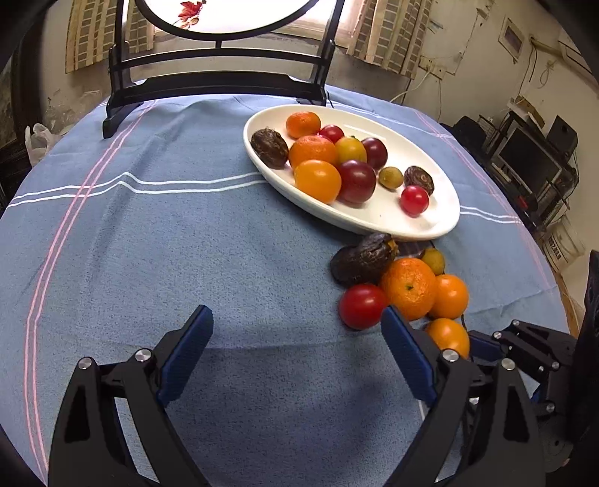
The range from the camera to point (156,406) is 4.6 cm.
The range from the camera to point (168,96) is 27.1 cm.
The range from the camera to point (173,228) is 15.6 cm.
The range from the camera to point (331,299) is 15.1 cm.
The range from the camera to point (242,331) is 12.5 cm.
